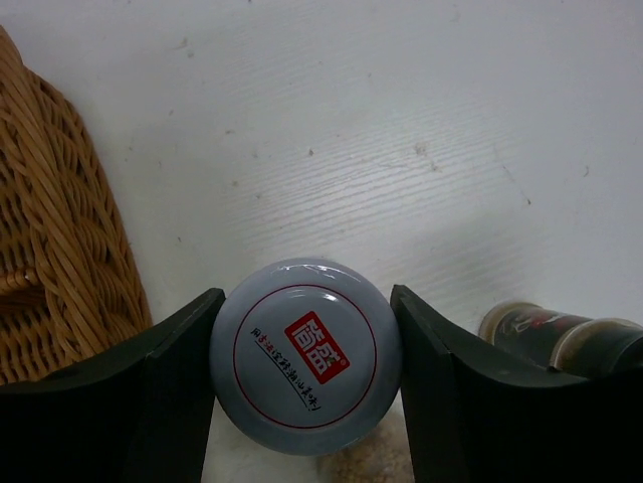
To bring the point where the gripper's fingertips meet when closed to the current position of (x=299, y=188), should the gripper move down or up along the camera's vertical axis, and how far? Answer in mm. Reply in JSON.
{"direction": "up", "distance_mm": 50}

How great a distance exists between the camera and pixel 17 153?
158 millimetres

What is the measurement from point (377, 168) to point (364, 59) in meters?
0.063

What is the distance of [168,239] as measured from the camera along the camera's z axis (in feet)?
0.714

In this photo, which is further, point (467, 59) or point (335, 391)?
point (467, 59)

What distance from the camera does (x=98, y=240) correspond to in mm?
183

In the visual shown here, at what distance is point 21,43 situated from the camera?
22.3 cm

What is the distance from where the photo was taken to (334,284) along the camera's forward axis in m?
0.116

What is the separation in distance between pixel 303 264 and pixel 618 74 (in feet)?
0.760

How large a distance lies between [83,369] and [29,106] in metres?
0.139

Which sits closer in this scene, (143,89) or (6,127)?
(6,127)

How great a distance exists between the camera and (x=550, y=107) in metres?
0.224

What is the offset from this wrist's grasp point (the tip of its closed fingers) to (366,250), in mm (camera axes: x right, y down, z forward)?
(29, -16, 69)

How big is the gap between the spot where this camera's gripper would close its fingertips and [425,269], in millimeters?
92

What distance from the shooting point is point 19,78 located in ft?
0.522

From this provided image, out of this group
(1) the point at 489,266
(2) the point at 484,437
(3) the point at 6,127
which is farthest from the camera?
(1) the point at 489,266

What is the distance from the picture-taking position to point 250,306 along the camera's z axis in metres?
0.115

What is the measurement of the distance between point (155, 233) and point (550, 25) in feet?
0.839

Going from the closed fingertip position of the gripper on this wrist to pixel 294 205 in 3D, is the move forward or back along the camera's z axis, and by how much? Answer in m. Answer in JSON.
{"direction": "forward", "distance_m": 0.070}

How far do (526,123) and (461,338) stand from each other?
181 mm

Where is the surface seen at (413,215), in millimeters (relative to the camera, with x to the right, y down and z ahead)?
(50, -16, 220)

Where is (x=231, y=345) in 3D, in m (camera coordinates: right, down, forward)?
(-0.026, 0.029, 0.114)

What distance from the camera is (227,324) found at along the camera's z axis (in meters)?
0.115

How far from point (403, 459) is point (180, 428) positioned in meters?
0.159

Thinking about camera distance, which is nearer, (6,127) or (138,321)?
(6,127)

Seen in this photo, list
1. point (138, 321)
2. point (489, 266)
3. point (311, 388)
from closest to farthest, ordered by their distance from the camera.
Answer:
point (311, 388)
point (138, 321)
point (489, 266)

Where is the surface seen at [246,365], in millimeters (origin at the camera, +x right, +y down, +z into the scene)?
(-22, 35, 113)
